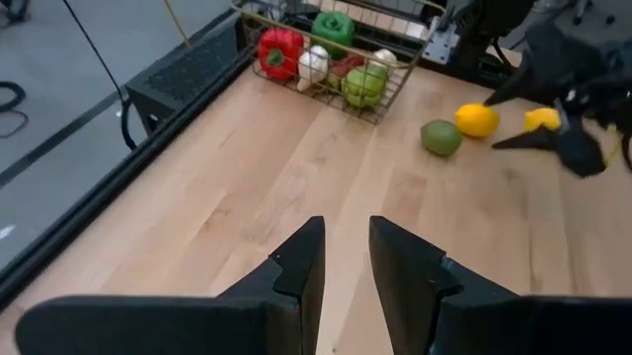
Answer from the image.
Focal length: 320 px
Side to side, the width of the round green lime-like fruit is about 5.9 centimetres.
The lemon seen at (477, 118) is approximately 6.5 centimetres in width.
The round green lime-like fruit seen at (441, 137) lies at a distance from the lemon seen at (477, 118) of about 8.3 centimetres.
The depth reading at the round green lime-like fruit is 46.3 centimetres.
